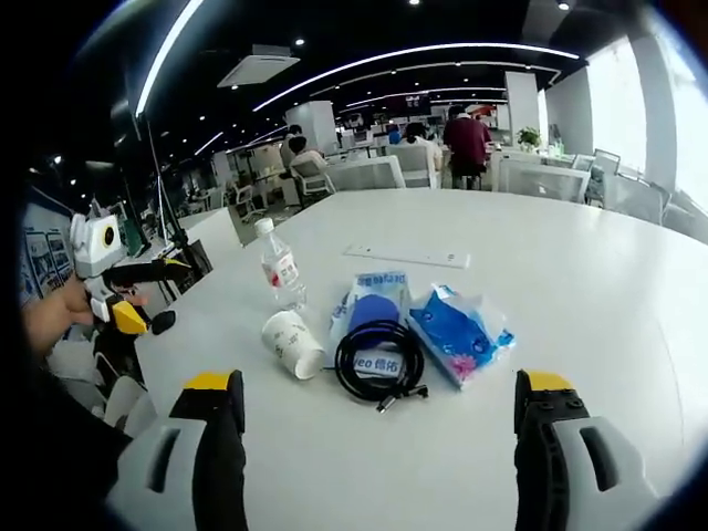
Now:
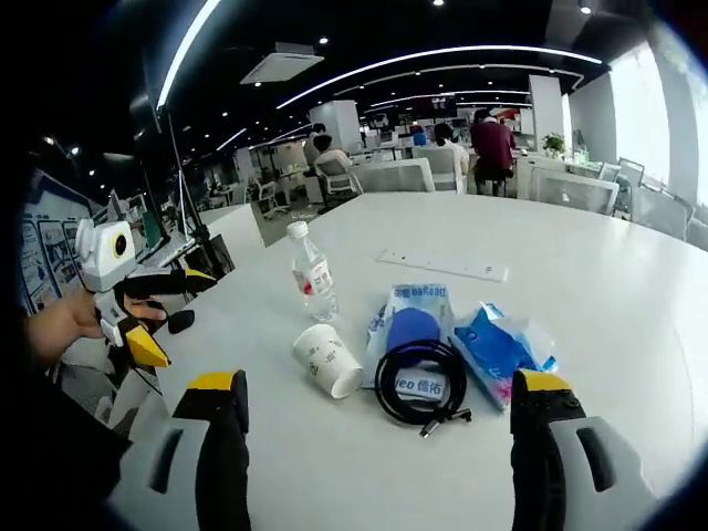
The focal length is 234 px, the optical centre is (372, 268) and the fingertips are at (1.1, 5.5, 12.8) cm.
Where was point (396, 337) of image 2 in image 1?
[357, 322]
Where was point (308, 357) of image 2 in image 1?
[273, 341]
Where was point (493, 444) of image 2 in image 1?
[452, 419]
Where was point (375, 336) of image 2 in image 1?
[338, 323]
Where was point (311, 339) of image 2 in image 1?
[277, 325]
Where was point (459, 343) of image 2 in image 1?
[415, 324]
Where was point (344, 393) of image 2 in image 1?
[309, 374]
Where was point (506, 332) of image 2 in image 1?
[460, 311]
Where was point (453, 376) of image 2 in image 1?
[408, 354]
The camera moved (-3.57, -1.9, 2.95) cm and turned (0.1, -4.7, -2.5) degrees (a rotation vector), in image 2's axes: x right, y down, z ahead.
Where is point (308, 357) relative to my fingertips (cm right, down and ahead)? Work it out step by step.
Match in image 1: (273, 341)
Lens distortion: small
Corrected for the turn = (273, 341) rotated by (-0.1, 4.7, 2.5) degrees = (292, 335)
Parallax in y = 335 − 357 = -22 px
Pixels from centre = 335 − 268 = 67 px
Depth = (focal length × move down − pixels from centre × move ahead) / parallax = (234 × (-1.9) − 67 × 2.95) / (-22) = (-444.6 − 197.65) / (-22) = -642.25 / (-22) = 29.2 cm
Right of the camera ≈ -8.7 cm
Down from the camera ≈ 12.1 cm
Offset = (right, down, depth) − fingertips = (-8.7, 12.1, 29.2) − (1.1, 5.5, 12.8) = (-9.8, 6.6, 16.4) cm
Between the fingers? no
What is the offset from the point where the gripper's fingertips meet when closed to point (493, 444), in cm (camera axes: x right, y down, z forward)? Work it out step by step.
Match in image 1: (452, 419)
Lens distortion: too large to triangulate
Depth ≈ 19.6 cm
Right of the camera ≈ 14.9 cm
Down from the camera ≈ 21.6 cm
Offset = (right, down, depth) − fingertips = (14.9, 21.6, 19.6) − (1.1, 5.5, 12.8) = (13.8, 16.1, 6.8) cm
Between the fingers? no
